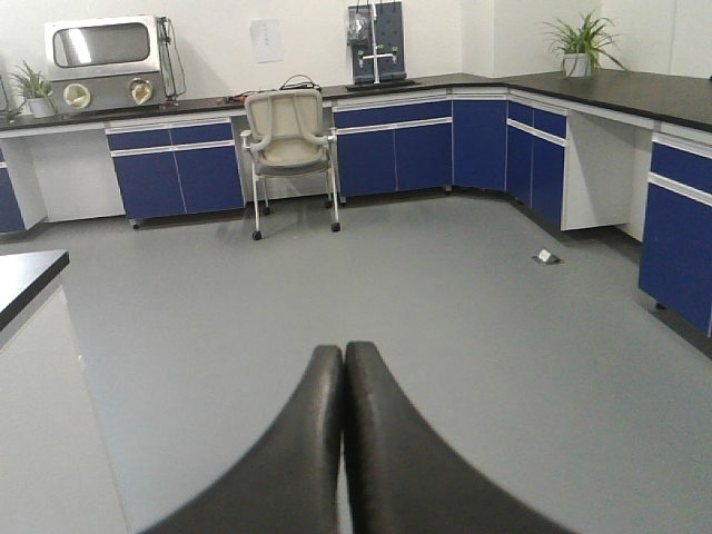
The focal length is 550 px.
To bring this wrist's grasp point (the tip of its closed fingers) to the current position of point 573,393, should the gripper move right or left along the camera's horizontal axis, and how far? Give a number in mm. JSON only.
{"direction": "right", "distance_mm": 658}

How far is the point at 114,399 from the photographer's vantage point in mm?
1876

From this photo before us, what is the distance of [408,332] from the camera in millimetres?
1990

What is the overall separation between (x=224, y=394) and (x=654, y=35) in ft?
9.61

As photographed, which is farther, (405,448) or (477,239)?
(477,239)

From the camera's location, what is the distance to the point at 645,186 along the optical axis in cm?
266.0

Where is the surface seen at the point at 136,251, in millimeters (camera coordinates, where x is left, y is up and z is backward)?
(1223, -65, -3235)

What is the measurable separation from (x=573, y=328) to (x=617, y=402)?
317mm

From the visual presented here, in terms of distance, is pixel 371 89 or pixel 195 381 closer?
pixel 195 381

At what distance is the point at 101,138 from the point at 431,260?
244.5 cm

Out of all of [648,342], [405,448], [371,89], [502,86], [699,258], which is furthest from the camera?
[371,89]

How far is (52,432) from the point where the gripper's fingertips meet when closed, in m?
1.03

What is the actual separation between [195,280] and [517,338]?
60.89 inches

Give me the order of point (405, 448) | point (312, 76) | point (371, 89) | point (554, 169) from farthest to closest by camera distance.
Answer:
point (312, 76)
point (371, 89)
point (554, 169)
point (405, 448)

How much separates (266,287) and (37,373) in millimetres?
1596

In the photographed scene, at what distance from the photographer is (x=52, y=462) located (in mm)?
950

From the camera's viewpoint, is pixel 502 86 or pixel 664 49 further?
pixel 502 86

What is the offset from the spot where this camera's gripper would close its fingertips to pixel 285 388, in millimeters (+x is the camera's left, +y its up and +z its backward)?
(185, -437, -1608)

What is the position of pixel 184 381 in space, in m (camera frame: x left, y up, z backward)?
(0.554, -0.486, -1.905)

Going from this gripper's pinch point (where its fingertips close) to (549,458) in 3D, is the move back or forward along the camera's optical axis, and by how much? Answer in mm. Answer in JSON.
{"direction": "forward", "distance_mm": 1242}

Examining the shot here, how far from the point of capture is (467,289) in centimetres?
229.4

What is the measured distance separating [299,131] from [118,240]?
4.536ft

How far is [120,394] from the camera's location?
1900 millimetres

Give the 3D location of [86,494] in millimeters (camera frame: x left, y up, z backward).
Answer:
(497, -490, -1061)

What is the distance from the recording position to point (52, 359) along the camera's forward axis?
38.83 inches

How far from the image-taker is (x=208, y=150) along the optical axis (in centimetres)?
345.9

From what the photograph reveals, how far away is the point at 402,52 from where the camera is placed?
407.8 centimetres
